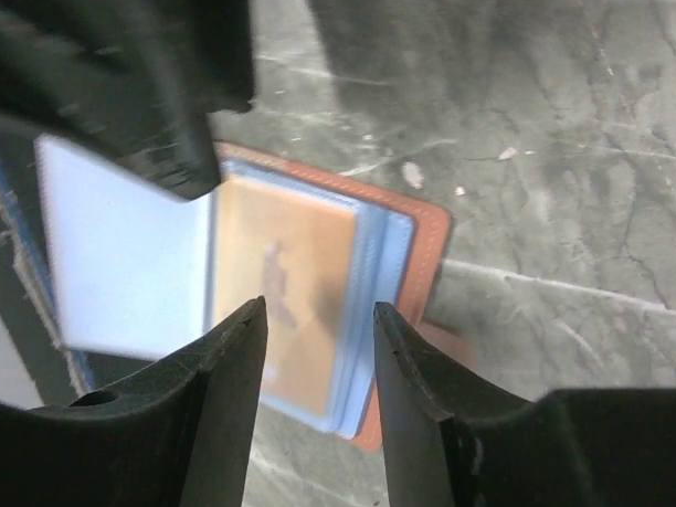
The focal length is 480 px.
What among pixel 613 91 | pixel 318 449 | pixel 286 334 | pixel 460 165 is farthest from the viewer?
pixel 318 449

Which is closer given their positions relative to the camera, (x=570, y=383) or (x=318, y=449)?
(x=570, y=383)

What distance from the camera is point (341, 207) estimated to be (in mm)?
152

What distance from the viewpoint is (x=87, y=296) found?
7.94 inches

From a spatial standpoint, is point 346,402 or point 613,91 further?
point 346,402

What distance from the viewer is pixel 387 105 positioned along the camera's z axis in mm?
145

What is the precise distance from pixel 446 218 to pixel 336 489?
0.14 metres

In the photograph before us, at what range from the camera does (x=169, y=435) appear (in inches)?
2.51

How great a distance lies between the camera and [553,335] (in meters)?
0.15

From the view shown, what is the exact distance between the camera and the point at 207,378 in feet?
0.28

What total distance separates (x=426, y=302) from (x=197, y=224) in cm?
9.2

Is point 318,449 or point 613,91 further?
point 318,449

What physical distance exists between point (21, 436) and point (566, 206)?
135 mm

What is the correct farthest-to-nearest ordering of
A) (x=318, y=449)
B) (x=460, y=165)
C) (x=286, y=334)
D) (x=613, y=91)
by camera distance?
(x=318, y=449), (x=286, y=334), (x=460, y=165), (x=613, y=91)

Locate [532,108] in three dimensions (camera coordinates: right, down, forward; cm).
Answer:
(5.3, -3.9, 12.9)

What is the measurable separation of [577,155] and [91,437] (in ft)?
0.42

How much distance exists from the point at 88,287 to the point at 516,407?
18.5 cm

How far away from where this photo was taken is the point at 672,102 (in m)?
0.12

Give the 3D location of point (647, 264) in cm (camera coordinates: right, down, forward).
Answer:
(8.5, 0.3, 13.1)

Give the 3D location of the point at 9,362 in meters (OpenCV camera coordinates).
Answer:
(-0.201, 0.067, 0.289)

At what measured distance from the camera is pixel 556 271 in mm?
142

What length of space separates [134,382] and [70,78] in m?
0.05

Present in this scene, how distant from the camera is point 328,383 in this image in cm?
18.9
